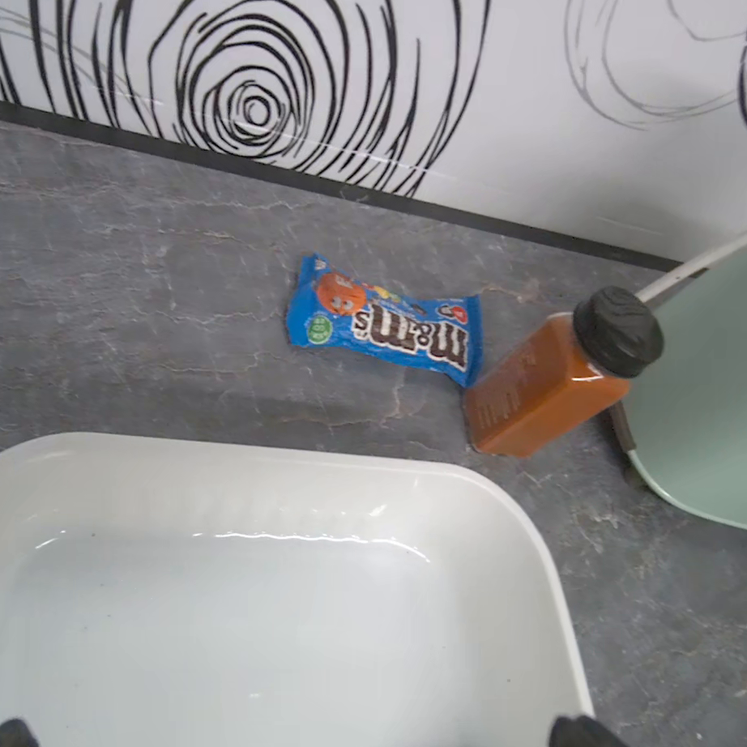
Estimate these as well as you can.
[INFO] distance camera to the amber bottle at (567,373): 10.7 in.
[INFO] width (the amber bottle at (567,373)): 2.1 in.
